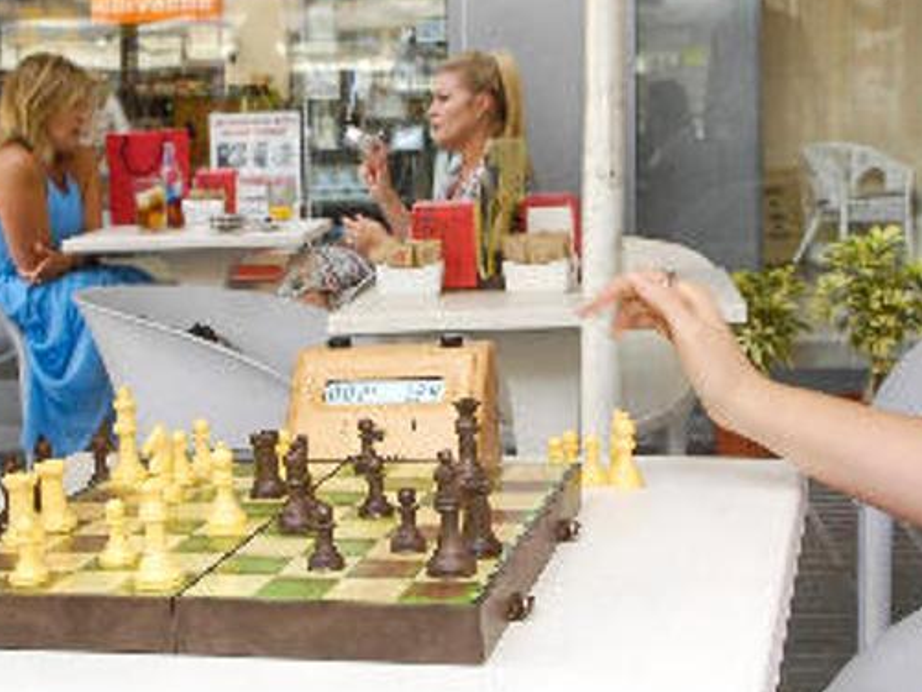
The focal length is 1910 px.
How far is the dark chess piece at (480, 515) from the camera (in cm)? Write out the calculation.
Edge pixels: (472, 464), (487, 557)
Real size ≈ 7.1 cm
Size in pixels = √((487 − 472)² + (557 − 464)²) = 94 px
Depth = focal length × real size ÷ size in pixels = 1910 × 7.1 ÷ 94 = 144.3 cm
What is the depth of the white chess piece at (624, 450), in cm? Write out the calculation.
Edge pixels: (616, 411), (627, 489)
Real size ≈ 7.9 cm
Size in pixels = √((627 − 616)² + (489 − 411)²) = 79 px
Depth = focal length × real size ÷ size in pixels = 1910 × 7.9 ÷ 79 = 191.0 cm
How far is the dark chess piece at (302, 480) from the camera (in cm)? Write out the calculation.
Edge pixels: (306, 436), (293, 534)
Real size ≈ 8.2 cm
Size in pixels = √((306 − 293)² + (534 − 436)²) = 99 px
Depth = focal length × real size ÷ size in pixels = 1910 × 8.2 ÷ 99 = 158.2 cm
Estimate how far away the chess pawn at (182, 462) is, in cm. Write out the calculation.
Edge pixels: (175, 429), (182, 503)
Real size ≈ 6.9 cm
Size in pixels = √((182 − 175)² + (503 − 429)²) = 74 px
Depth = focal length × real size ÷ size in pixels = 1910 × 6.9 ÷ 74 = 178.1 cm
